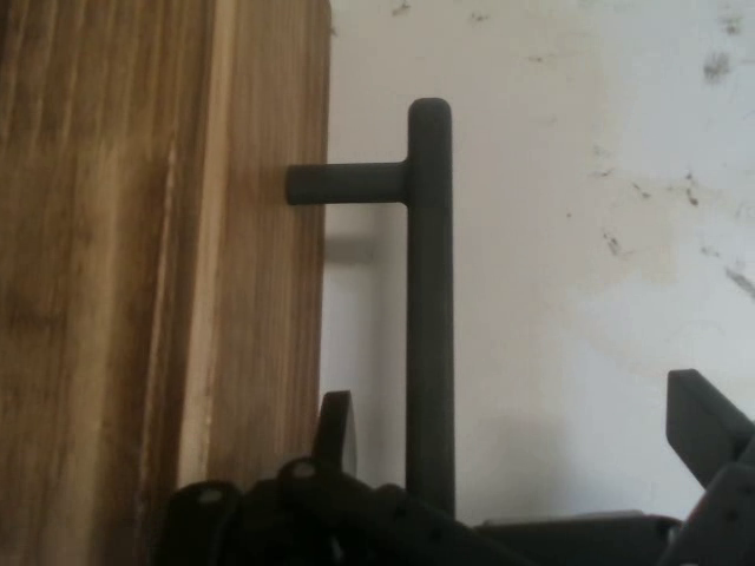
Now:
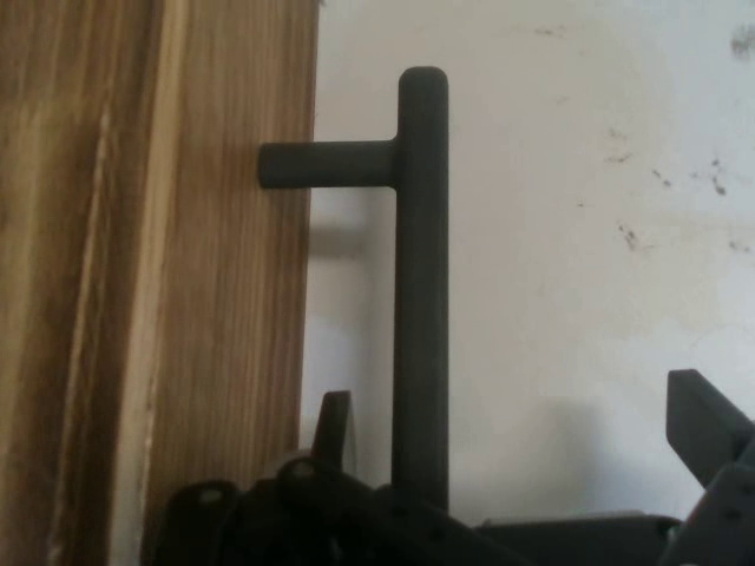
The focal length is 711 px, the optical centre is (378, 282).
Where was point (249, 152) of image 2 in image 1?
[279, 173]
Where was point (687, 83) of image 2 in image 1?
[663, 105]
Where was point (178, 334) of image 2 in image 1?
[229, 332]
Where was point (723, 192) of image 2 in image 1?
[696, 203]
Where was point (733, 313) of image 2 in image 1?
[704, 311]
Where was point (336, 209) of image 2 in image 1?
[349, 220]
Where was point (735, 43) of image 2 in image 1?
[707, 69]
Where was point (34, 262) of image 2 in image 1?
[117, 273]
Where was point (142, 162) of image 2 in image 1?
[200, 188]
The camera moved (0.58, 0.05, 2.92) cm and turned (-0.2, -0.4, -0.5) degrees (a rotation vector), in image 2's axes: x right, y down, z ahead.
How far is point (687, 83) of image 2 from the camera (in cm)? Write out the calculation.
Match in image 1: (663, 105)
Lens distortion: small
With the camera's turn undone = (663, 105) rotated by (0.2, 0.4, 0.5) degrees = (671, 104)
Parallax in y = 104 - 83 = 21 px
Pixels from centre = 104 - 282 = -178 px
Depth = (focal length * move down - pixels from centre * move ahead) / parallax = (711 * 0.05 - (-178) * 2.92) / 21 = (35.55 - (-519.76)) / 21 = 555.31 / 21 = 26.4 cm
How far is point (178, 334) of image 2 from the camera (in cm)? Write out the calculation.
Match in image 1: (229, 332)
Lens distortion: small
With the camera's turn undone = (229, 332) rotated by (0.2, 0.4, 0.5) degrees = (234, 328)
Parallax in x = 234 - 178 = 56 px
Pixels from centre = 234 - 378 = -144 px
Depth = (focal length * move right - pixels from centre * move ahead) / parallax = (711 * 0.58 - (-144) * 2.92) / 56 = (412.38 - (-420.48)) / 56 = 832.86 / 56 = 14.9 cm
